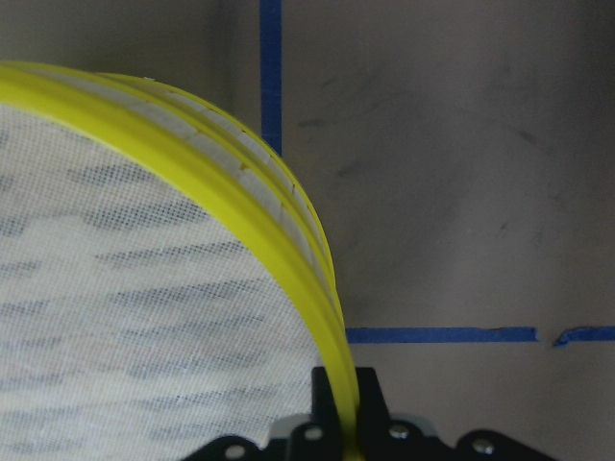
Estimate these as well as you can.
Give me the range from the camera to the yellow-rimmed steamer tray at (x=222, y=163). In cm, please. roughly 11.7 cm
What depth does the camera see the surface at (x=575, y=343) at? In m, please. roughly 0.264 m
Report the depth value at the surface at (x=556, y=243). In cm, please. roughly 24.4 cm
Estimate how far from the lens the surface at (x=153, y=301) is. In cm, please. roughly 17.6 cm
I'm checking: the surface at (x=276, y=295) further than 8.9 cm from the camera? yes
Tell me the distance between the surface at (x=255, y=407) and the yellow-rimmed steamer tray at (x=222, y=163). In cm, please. roughly 11.1 cm
